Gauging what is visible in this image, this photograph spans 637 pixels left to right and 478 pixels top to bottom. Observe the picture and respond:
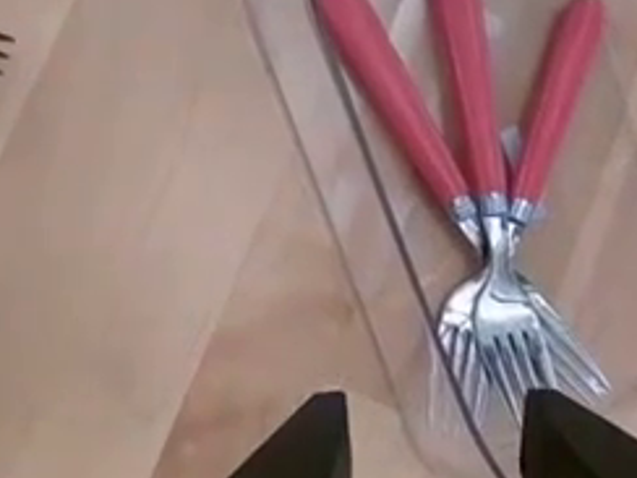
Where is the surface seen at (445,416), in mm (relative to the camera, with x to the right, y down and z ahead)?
(52, 72, 340)

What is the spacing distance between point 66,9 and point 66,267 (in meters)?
0.092

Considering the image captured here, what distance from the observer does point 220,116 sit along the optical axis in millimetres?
323

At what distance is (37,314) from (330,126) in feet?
0.425

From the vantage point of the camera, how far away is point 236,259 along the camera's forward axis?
1.052ft

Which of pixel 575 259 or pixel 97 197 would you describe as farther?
pixel 575 259

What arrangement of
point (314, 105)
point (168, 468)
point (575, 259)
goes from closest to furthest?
point (168, 468)
point (314, 105)
point (575, 259)

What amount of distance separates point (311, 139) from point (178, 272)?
2.87 inches

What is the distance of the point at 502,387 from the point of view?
34.0 cm

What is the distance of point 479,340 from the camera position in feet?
1.101

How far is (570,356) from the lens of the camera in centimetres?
35.0

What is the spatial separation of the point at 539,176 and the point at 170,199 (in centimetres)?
14.7

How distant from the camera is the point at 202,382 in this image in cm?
31.3

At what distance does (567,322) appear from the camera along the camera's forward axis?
14.07 inches

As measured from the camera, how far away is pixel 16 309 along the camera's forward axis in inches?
11.70

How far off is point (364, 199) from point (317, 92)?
0.045 m

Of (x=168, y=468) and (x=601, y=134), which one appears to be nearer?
(x=168, y=468)

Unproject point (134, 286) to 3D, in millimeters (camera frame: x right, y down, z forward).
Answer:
(-66, 17, 309)

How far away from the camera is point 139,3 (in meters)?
0.317

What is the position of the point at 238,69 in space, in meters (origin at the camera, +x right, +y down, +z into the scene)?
(-0.030, -0.063, 0.326)

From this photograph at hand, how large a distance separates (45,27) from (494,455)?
0.782ft

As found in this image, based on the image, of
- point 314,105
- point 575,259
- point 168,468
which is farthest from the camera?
point 575,259
